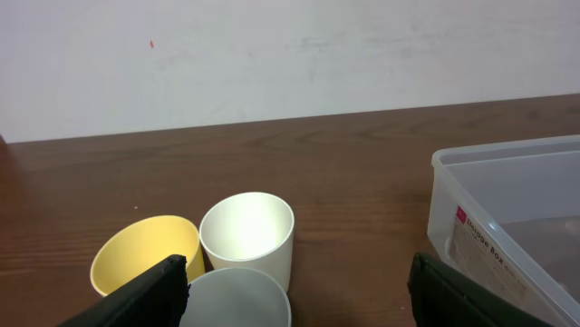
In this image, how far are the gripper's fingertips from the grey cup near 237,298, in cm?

roughly 14.1 cm

